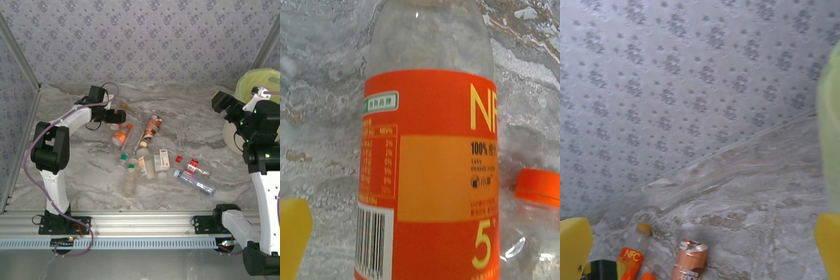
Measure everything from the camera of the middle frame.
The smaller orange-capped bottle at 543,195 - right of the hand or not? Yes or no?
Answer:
yes
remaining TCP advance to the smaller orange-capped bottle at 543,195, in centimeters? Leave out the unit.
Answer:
4.0
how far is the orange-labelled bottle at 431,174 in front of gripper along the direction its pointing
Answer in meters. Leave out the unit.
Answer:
0.005
